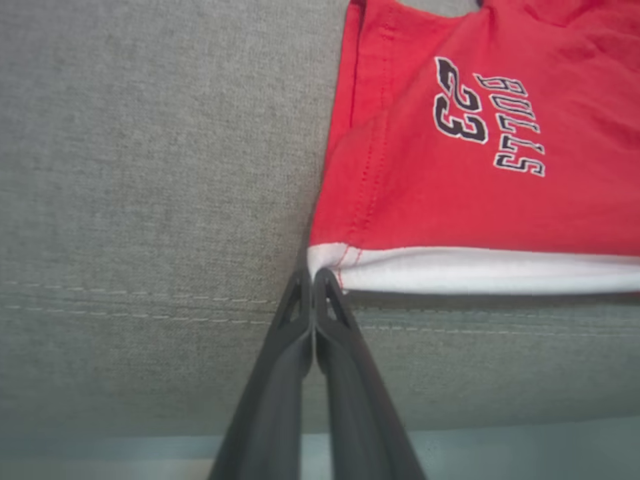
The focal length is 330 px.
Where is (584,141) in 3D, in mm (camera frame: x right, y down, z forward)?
(134, -50, 163)

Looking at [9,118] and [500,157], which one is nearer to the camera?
[9,118]

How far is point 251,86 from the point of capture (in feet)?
0.44

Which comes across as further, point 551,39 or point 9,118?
point 551,39

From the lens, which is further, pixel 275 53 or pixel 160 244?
pixel 275 53

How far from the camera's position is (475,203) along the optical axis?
127 mm

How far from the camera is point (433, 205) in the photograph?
4.78 inches

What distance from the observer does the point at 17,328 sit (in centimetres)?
9.9

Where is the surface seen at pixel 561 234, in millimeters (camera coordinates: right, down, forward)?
(98, -2, 131)

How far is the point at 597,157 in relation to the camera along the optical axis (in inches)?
6.34

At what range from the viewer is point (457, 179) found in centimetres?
13.0

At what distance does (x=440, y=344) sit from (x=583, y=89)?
0.17 meters

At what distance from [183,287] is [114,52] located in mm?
97

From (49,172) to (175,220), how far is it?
0.144ft

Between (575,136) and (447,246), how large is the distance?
110 millimetres

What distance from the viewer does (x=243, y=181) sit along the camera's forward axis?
121mm

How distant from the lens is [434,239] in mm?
116
